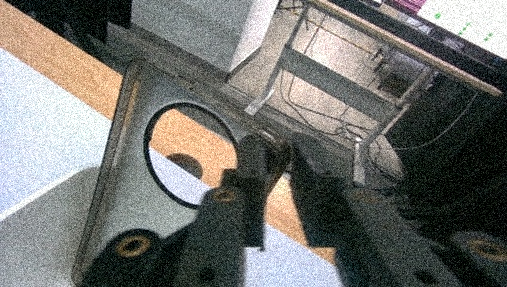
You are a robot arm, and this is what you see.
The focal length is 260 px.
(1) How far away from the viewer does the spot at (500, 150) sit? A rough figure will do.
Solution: 1.2 meters
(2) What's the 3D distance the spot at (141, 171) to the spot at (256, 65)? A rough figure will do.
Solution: 2.1 meters
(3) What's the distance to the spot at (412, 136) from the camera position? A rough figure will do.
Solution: 1.6 meters
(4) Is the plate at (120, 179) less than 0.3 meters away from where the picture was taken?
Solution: yes
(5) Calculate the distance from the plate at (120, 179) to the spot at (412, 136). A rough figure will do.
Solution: 1.8 meters
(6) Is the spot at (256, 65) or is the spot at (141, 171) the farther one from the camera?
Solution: the spot at (256, 65)
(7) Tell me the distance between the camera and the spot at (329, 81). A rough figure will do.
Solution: 1.6 meters
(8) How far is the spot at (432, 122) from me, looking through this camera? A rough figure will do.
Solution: 1.5 meters
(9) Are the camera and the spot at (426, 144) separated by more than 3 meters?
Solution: no
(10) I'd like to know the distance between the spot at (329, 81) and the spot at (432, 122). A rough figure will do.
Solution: 0.6 meters
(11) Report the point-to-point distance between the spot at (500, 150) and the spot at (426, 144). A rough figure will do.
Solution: 0.3 meters
